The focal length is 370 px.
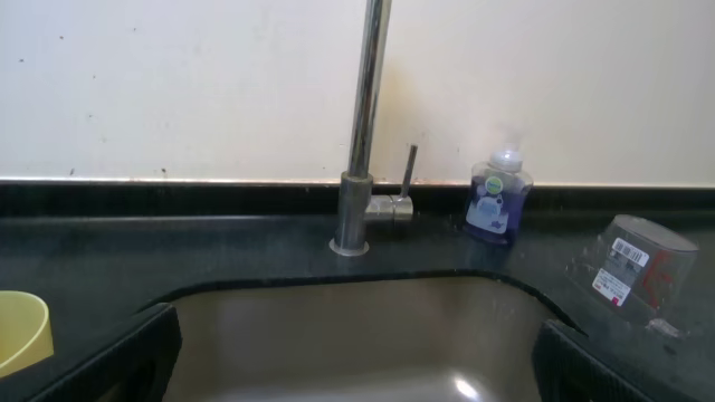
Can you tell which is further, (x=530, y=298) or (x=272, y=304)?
(x=530, y=298)

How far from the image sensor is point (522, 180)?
48.9cm

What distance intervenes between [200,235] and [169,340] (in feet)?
1.222

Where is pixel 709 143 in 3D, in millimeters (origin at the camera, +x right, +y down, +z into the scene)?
(660, -114, 678)

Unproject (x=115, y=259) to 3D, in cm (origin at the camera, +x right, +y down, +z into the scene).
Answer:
(-25.2, 5.8, 38.1)

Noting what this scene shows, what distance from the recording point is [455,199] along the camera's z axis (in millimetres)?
566

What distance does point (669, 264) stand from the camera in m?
0.375

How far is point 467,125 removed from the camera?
1.774 ft

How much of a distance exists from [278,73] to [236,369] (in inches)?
13.44

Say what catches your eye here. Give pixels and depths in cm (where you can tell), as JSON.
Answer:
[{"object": "soap bottle", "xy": [496, 201], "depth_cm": 49.4}, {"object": "yellow cup", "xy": [21, 328]}, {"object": "faucet", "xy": [363, 133], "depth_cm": 38.7}]

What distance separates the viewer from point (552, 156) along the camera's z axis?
0.602 m

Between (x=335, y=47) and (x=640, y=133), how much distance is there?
1.816 ft

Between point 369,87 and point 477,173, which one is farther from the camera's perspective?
point 477,173

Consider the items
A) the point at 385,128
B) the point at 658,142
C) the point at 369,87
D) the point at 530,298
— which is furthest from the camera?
the point at 658,142

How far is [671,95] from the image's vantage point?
2.002 feet

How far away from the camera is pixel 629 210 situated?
0.679 metres

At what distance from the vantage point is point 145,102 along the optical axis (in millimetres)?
417

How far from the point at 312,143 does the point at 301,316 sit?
0.725 ft
